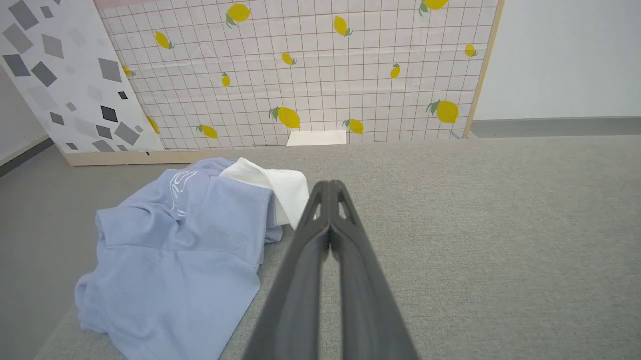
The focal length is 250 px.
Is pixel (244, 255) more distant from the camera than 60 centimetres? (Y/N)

N

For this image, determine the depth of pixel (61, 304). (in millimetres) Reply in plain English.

The distance from the camera to pixel (61, 304) is 599 millimetres.

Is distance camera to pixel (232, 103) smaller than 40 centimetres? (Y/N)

N

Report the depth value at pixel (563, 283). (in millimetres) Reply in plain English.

Seen from the camera, pixel (563, 283) lies at a depth of 206 millimetres.

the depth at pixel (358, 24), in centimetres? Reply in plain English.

Pixel (358, 24) sits 70.8 centimetres from the camera.

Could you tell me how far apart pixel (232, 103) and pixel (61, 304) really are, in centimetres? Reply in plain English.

The distance of pixel (232, 103) from pixel (61, 304) is about 74.2 centimetres.

